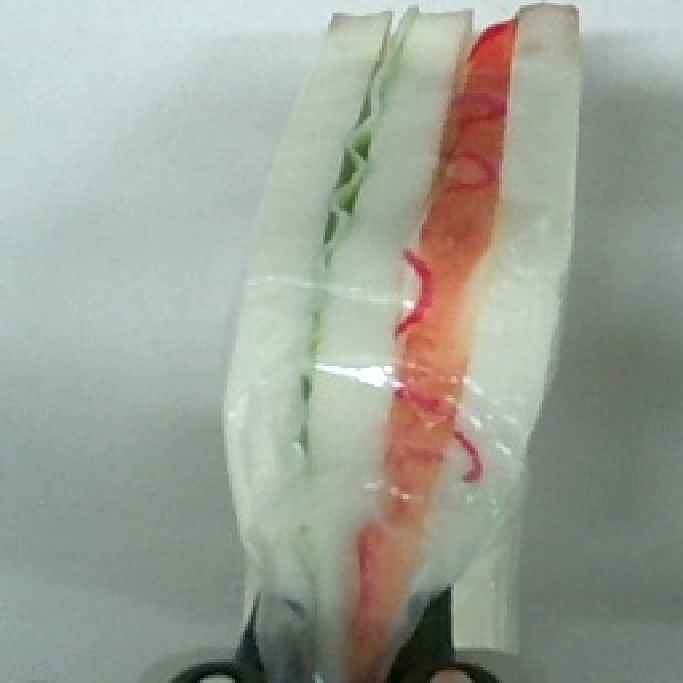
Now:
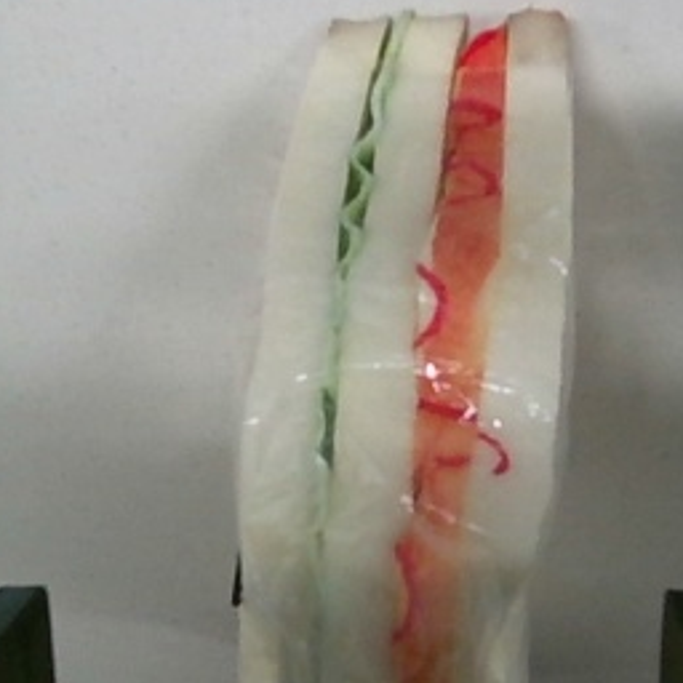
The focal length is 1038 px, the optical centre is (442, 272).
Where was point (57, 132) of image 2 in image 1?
[112, 163]
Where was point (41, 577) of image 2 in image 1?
[117, 558]
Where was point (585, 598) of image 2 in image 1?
[600, 537]
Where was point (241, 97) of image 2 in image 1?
[274, 122]
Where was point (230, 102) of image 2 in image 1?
[265, 127]
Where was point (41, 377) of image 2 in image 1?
[108, 380]
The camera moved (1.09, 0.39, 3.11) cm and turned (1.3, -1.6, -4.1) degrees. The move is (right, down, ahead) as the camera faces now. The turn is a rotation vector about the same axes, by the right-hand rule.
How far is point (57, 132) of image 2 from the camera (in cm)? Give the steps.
Match in image 1: (112, 163)
Lens distortion: small
Without the rotation = (112, 163) rotated by (-1.3, 1.6, 4.1) degrees = (152, 166)
Parallax in x = 152 - 57 = 95 px
Pixels from centre = 152 - 442 = -290 px
Depth = (focal length * move right - pixels from centre * move ahead) / parallax = (1038 * 1.09 - (-290) * 3.11) / 95 = (1131.42 - (-901.9)) / 95 = 2033.32 / 95 = 21.4 cm
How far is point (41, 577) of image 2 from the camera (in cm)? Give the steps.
Match in image 1: (117, 558)
Lens distortion: small
Without the rotation = (117, 558) rotated by (-1.3, 1.6, 4.1) degrees = (126, 558)
Parallax in x = 126 - 41 = 85 px
Pixels from centre = 126 - 442 = -316 px
Depth = (focal length * move right - pixels from centre * move ahead) / parallax = (1038 * 1.09 - (-316) * 3.11) / 85 = (1131.42 - (-982.76)) / 85 = 2114.18 / 85 = 24.9 cm
